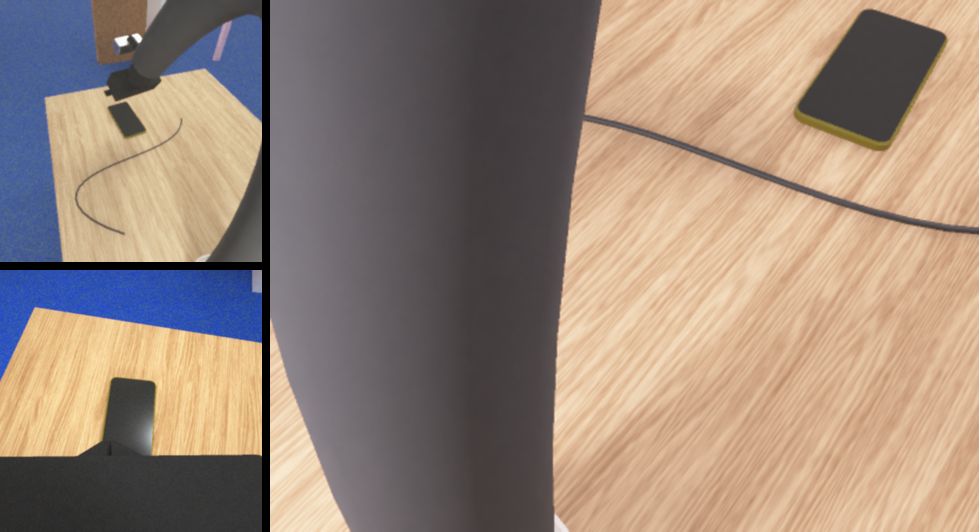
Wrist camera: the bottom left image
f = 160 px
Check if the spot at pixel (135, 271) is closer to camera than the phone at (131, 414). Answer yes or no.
no
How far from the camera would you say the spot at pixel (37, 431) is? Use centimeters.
22.2 cm
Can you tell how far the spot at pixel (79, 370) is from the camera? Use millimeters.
258 mm
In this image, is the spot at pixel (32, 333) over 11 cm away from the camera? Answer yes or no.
yes
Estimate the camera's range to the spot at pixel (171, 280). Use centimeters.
129.0 cm
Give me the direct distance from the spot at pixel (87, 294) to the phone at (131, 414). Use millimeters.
1302 mm
